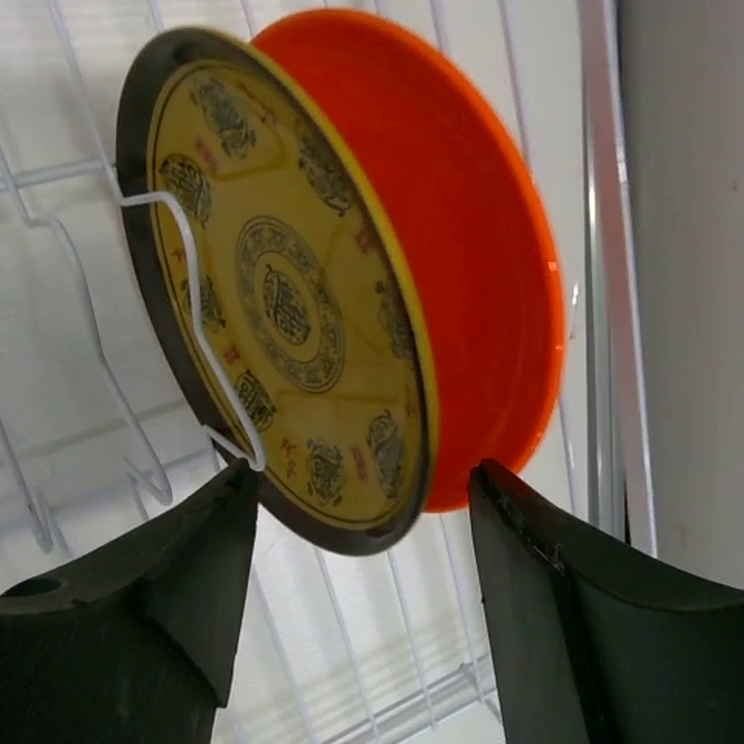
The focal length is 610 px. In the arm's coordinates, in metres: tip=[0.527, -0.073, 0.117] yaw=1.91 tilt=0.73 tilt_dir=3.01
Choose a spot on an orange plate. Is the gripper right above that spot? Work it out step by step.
Orange plate: at (448, 174)
Spot straight below the gripper: (297, 415)
Offset right in the picture ≈ 0.022 m
Offset up in the picture ≈ 0.070 m
Picture right, in the arm's axes = (cos(yaw), sin(yaw)) = (cos(1.91), sin(1.91)) = (-0.333, 0.943)
Picture up, in the arm's axes = (-sin(yaw), cos(yaw)) = (-0.943, -0.333)
Move = offset right · picture right + offset up · picture up = 0.022 · (-0.333, 0.943) + 0.070 · (-0.943, -0.333) = (-0.073, -0.003) m
New position = tip + move = (0.527, -0.073) + (-0.073, -0.003) = (0.454, -0.076) m
Length of the move = √((-0.073)² + (-0.003)²) = 0.073 m
Lined up (within 0.02 m)? 0.073 ≥ 0.02, so no
